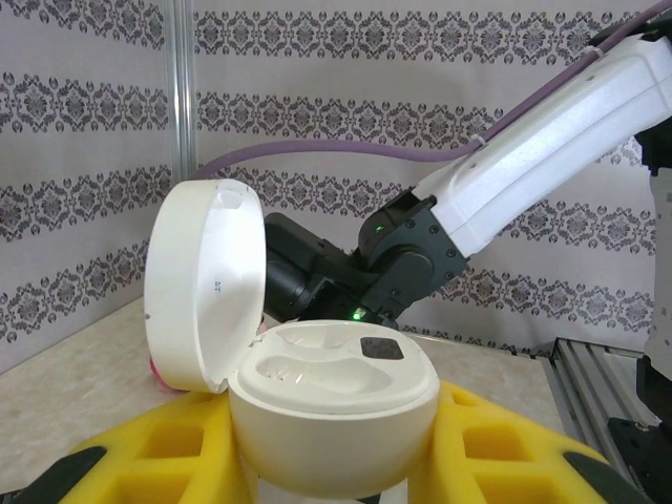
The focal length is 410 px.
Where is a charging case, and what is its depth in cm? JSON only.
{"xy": [334, 398], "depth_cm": 6.5}
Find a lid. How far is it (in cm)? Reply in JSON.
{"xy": [215, 270], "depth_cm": 8.6}
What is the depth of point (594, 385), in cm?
58.9
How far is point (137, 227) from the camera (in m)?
0.743
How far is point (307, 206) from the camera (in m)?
0.784
